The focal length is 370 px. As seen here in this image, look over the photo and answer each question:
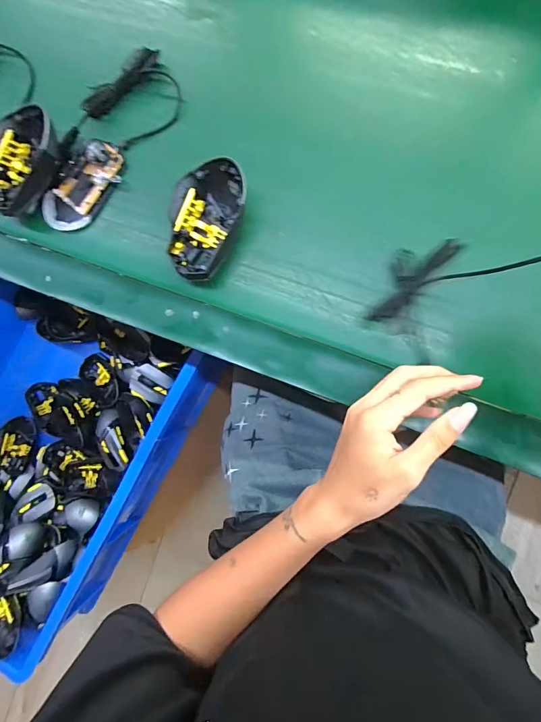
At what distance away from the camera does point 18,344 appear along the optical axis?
79.7cm

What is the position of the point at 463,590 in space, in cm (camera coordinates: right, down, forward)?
(19.1, 22.7, 37.2)

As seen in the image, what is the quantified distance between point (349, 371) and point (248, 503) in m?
0.206

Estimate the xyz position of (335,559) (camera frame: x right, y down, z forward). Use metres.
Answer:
(0.061, 0.184, 0.348)

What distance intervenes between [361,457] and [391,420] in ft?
0.112

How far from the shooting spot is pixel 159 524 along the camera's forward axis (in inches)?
37.51

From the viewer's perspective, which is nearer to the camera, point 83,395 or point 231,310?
point 231,310

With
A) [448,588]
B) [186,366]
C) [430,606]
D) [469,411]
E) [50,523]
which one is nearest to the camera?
[469,411]

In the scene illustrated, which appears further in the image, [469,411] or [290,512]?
[290,512]

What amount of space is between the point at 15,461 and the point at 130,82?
2.379 ft

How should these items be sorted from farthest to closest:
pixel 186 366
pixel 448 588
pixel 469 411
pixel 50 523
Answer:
pixel 50 523 → pixel 186 366 → pixel 448 588 → pixel 469 411

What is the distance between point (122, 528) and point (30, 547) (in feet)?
0.513

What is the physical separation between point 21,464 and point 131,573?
537 mm

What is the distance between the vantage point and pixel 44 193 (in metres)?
0.415

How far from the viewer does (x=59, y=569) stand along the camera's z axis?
65.1cm

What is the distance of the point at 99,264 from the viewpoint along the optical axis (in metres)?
0.430

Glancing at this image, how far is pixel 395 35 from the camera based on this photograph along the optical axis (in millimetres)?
380

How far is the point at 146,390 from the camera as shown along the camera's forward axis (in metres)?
0.647

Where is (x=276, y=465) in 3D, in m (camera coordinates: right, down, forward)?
(0.008, 0.132, 0.472)

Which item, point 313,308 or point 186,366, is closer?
point 313,308

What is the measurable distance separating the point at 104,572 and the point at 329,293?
71.7 centimetres

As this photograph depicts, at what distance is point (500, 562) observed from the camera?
0.394 meters

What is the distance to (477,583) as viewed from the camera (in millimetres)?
379
